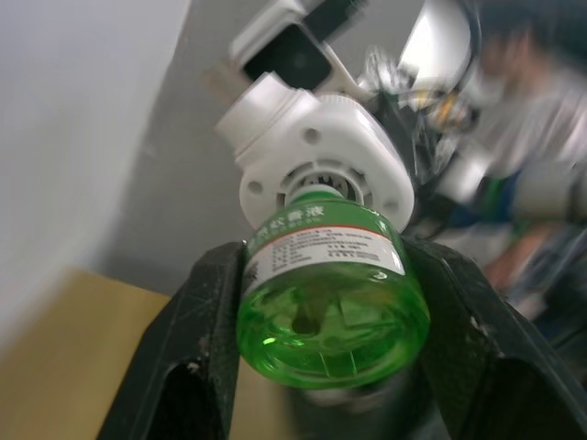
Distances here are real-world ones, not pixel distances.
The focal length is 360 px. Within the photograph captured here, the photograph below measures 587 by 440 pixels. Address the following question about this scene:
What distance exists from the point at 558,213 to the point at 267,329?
11.90 inches

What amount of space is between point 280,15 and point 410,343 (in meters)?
0.152

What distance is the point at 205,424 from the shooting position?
0.062 meters

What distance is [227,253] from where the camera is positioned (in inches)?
3.27

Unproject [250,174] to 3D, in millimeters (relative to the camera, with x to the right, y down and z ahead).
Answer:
(-14, -14, 122)

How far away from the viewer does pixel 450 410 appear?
2.66 inches

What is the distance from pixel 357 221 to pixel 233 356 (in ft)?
0.126

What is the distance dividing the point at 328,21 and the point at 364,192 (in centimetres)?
9.4

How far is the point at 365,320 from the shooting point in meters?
0.076

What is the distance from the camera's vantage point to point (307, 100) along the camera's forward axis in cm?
12.2

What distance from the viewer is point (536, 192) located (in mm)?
294

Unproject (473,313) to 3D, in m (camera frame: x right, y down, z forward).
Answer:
(0.031, 0.017, 0.062)

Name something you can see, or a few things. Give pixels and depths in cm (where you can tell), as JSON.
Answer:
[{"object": "blurred person", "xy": [541, 110]}, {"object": "socket", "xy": [317, 170], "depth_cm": 11.7}, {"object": "green liquid bottle", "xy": [330, 307], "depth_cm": 7.3}]

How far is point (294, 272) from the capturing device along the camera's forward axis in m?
0.068

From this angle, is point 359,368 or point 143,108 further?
point 143,108

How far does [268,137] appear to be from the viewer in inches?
4.63

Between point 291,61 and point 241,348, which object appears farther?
point 291,61

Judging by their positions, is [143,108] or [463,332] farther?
[143,108]
